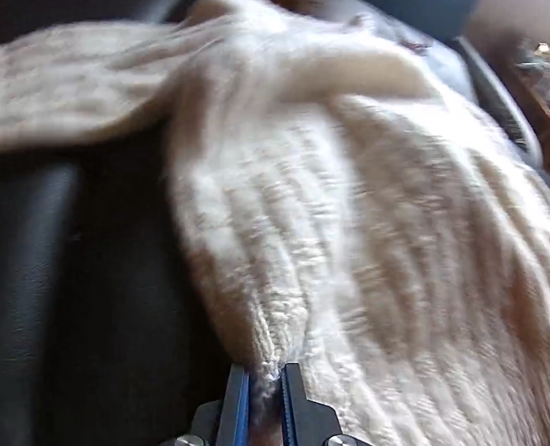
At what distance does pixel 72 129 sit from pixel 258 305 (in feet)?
0.436

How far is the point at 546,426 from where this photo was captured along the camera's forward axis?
0.134 m

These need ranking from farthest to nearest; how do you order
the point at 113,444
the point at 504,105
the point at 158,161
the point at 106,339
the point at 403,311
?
1. the point at 504,105
2. the point at 158,161
3. the point at 403,311
4. the point at 106,339
5. the point at 113,444

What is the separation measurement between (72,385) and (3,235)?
0.241ft

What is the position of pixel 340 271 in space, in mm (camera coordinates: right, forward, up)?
(28, 155, -21)

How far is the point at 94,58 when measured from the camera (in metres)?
0.206

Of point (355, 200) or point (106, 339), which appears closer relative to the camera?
point (106, 339)

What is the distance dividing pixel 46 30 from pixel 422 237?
295 millimetres

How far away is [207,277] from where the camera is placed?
13.6 centimetres

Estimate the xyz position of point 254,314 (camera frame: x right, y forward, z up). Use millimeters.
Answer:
(-7, 124, -32)

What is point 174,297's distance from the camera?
14.6 centimetres

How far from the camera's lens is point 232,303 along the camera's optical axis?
0.418 ft

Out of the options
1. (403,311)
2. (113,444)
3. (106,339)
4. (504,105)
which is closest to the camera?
(113,444)

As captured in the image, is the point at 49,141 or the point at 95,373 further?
the point at 49,141

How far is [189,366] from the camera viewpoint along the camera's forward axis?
0.435ft

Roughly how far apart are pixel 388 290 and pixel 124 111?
162mm

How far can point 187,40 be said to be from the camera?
22.3 cm

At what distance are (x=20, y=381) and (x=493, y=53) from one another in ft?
5.283

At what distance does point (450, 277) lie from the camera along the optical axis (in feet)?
0.545

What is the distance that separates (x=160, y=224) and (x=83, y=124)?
0.235ft

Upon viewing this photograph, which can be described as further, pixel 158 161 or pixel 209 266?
pixel 158 161

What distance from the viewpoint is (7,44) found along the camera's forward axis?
19.1 cm

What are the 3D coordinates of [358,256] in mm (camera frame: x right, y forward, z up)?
(38, 162, -15)
